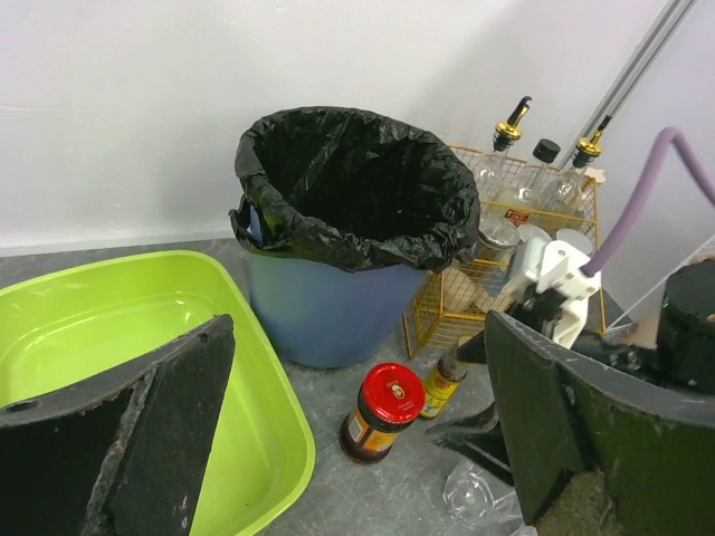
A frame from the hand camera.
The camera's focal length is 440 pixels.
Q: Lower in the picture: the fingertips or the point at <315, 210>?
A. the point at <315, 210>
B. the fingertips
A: B.
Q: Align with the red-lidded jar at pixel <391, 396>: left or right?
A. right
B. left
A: A.
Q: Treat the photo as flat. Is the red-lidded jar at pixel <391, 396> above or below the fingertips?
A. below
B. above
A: A.
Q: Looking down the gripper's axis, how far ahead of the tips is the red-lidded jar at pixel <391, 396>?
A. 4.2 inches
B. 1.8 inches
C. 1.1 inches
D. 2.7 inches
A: A.
